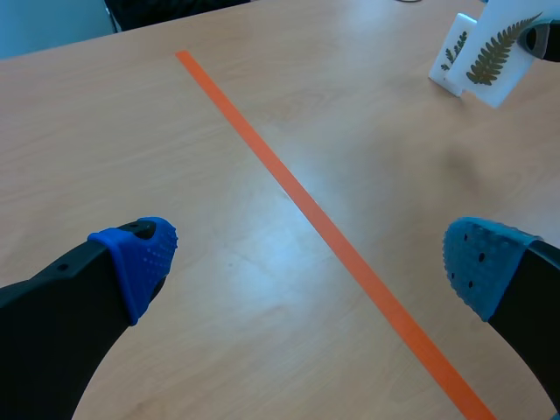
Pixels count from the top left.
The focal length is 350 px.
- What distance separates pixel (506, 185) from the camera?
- 37.0 centimeters.
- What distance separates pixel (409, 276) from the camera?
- 31.1 centimeters.
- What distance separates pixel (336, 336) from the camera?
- 28.0 centimeters.
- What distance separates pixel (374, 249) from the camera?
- 32.4 centimeters.
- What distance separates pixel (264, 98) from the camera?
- 42.5 centimeters.
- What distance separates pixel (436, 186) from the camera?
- 36.6 centimeters.
